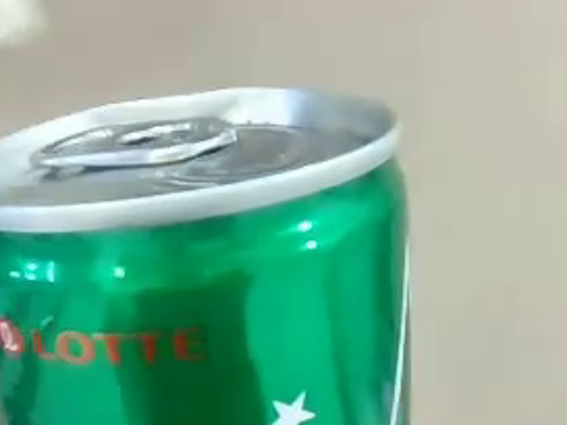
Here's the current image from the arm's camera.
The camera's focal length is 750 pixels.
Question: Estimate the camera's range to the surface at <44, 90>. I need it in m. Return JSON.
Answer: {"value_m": 0.414}

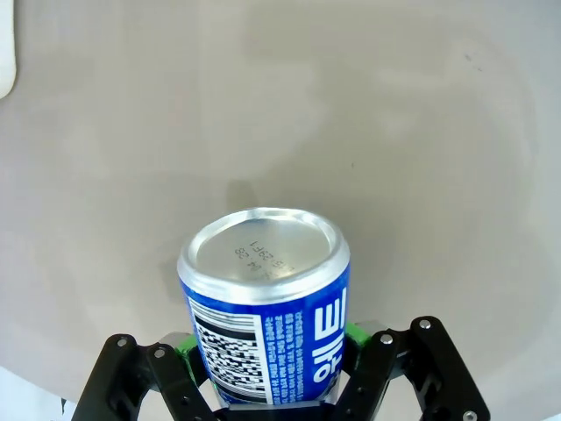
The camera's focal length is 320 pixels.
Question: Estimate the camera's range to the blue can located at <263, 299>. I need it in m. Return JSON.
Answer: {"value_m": 0.080}

